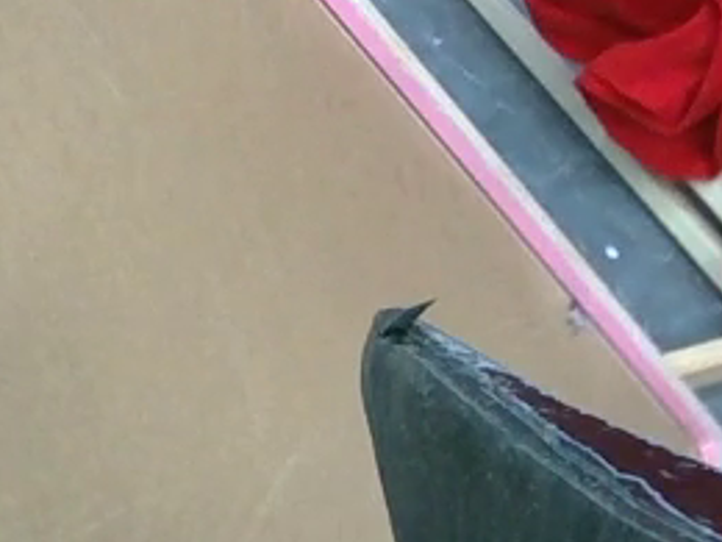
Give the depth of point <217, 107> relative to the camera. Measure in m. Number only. 0.343
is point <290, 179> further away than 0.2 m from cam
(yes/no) Yes
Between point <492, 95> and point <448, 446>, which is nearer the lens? point <448, 446>
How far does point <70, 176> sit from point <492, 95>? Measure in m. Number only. 0.465
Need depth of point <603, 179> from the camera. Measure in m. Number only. 0.703
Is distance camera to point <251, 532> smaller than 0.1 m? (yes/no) No
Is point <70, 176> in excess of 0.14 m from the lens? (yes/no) Yes
